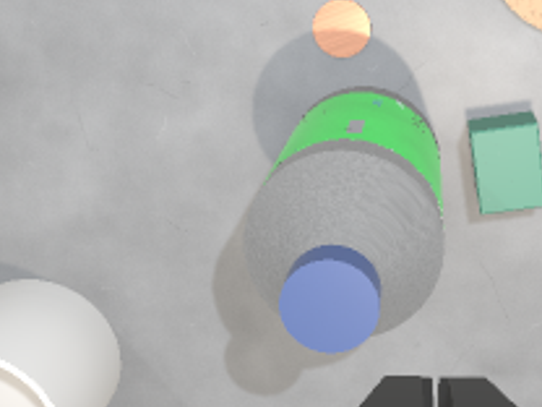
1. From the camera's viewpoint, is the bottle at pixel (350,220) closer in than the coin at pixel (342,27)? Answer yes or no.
Yes.
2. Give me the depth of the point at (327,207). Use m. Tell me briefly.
The point at (327,207) sits 0.309 m from the camera.
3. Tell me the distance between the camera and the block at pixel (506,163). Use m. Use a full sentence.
The distance between the lens and the block at pixel (506,163) is 0.406 m.
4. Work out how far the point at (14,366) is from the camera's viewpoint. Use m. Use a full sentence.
The point at (14,366) lies at roughly 0.414 m from the camera.
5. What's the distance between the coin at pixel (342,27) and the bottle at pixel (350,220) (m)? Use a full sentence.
The estimated distance from the bottle at pixel (350,220) to the coin at pixel (342,27) is 0.145 m.
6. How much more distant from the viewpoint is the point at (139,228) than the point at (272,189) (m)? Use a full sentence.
The depth gap between the point at (272,189) and the farther point at (139,228) is 0.143 m.
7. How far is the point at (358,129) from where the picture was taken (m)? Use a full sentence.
In camera coordinates, the point at (358,129) has a depth of 0.353 m.
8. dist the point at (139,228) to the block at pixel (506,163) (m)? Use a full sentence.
The vector from the point at (139,228) to the block at pixel (506,163) has a length of 0.178 m.
